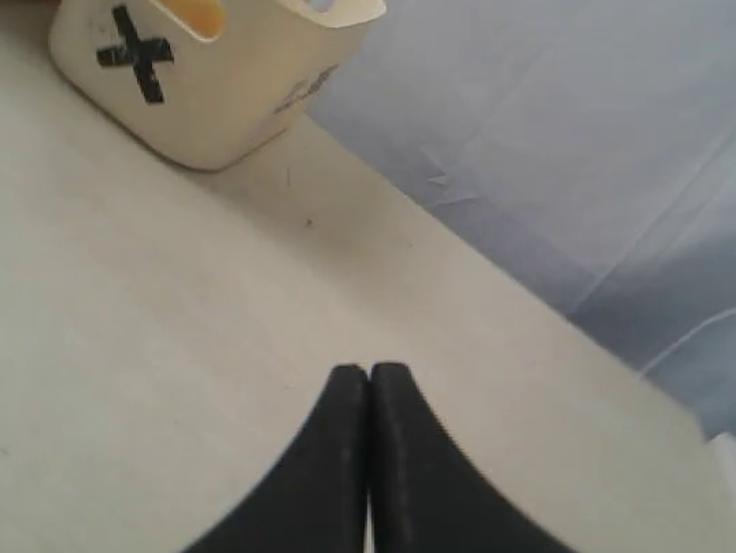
### Please report the distance between the lens and the point at [354, 254].
21.4 in

### Which of these two is further from the camera: the point at [106, 399], the point at [411, 295]?
the point at [411, 295]

### Depth of the point at [576, 413] from the viewer?
22.7 in

